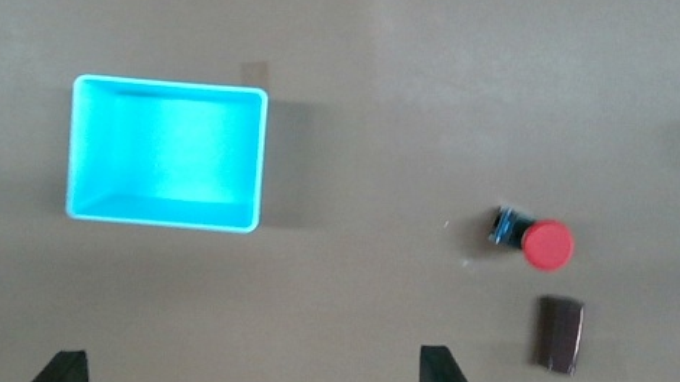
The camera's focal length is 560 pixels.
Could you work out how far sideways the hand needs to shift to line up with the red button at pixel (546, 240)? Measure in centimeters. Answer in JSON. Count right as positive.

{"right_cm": 19.9}

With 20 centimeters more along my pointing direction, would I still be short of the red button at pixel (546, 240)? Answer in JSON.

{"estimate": true}

